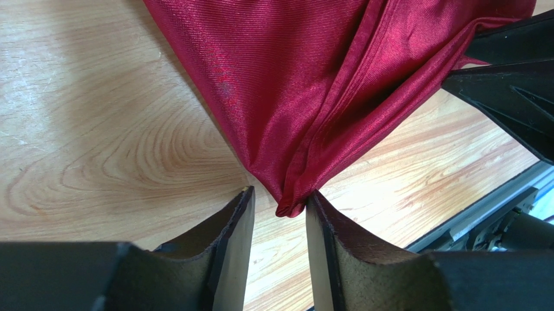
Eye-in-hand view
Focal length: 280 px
sideways offset of the red fabric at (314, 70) from fingertips (cm) = right 1.7
end effector to the red fabric axial (cm) = 4.4
